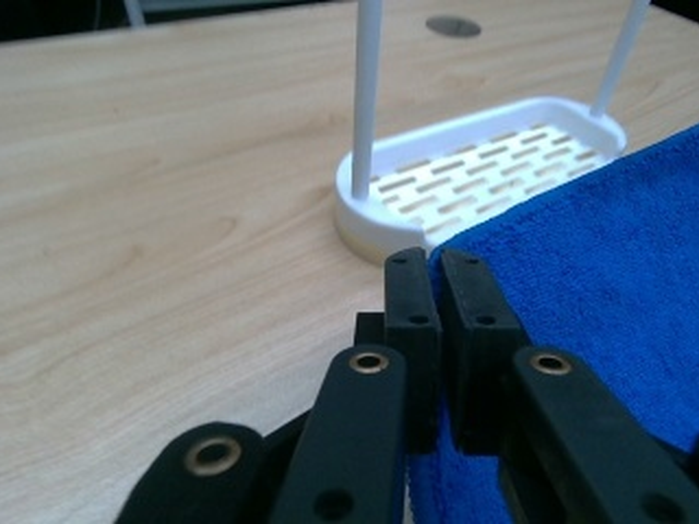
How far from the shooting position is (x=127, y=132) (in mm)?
274

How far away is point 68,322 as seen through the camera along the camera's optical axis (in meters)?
0.185

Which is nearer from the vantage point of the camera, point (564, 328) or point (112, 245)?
point (564, 328)

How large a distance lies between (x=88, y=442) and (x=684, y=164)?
0.751 feet

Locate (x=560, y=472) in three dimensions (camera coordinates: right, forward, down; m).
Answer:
(0.025, 0.053, 0.025)

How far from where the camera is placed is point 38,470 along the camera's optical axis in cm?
14.8

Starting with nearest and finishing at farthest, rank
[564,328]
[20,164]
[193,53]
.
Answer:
[564,328] < [20,164] < [193,53]

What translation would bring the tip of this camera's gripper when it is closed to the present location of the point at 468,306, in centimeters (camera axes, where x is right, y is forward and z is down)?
(0.3, -2.8, 0.6)

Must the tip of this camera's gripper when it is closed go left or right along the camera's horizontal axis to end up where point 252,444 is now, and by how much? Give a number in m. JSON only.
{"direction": "left", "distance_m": 0.030}

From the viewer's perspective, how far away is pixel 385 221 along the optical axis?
0.192 m

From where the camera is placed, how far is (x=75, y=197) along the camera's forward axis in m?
0.234

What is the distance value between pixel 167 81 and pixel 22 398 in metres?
0.222

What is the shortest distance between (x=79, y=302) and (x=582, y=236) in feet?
0.616

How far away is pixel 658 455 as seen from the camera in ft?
0.164

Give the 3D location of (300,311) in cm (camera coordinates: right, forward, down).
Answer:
(-1.9, 19.1, 2.0)

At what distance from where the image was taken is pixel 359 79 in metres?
0.165

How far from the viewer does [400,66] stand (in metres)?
0.349

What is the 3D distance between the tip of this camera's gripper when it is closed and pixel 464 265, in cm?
1.3

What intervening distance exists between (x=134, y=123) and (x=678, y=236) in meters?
0.279

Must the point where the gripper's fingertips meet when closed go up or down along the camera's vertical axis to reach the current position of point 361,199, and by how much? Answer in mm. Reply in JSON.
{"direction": "up", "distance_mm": 28}

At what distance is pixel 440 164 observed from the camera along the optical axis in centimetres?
24.2

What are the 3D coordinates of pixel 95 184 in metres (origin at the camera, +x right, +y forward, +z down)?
(-0.124, 0.241, -0.038)

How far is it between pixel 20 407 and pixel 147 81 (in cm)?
22.4

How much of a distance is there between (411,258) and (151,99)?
253 mm

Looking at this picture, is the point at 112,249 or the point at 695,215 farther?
the point at 112,249

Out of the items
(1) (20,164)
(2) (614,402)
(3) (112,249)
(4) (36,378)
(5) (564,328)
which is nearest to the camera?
(2) (614,402)
